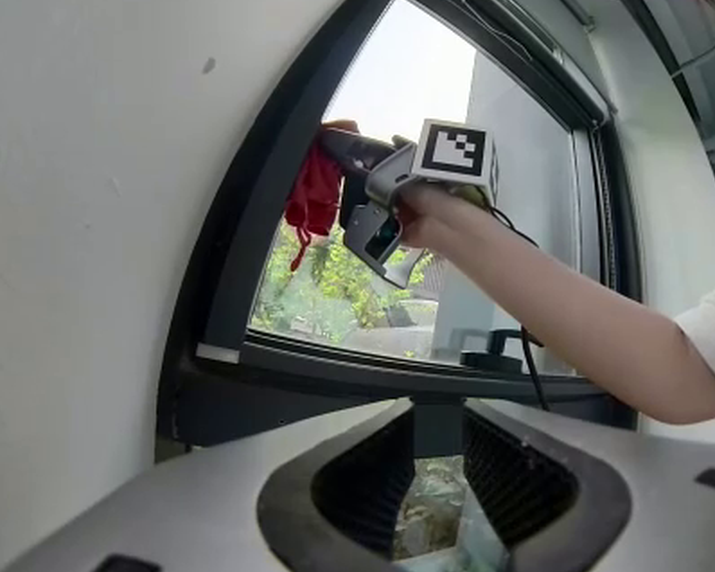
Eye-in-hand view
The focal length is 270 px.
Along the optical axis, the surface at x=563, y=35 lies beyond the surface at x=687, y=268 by 11.4 cm.
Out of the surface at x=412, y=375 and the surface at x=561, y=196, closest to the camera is the surface at x=412, y=375.
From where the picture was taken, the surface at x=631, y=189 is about 44.0 cm away.
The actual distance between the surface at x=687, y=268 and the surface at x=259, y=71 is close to 77.2 cm.
